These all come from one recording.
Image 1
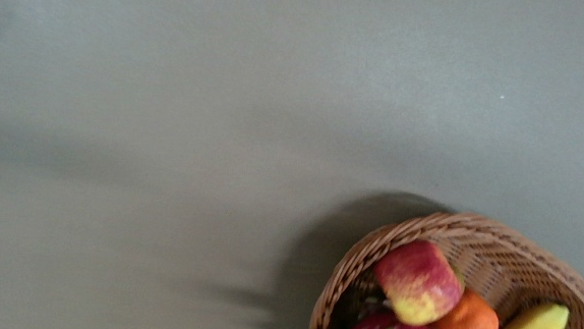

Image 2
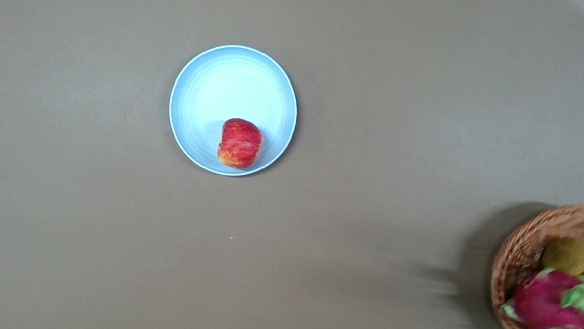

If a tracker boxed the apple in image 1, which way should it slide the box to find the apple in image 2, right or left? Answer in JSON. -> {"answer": "left"}
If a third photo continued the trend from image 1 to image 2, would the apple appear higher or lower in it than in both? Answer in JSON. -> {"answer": "higher"}
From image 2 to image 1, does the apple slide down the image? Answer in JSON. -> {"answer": "yes"}
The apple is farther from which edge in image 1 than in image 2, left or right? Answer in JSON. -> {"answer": "left"}
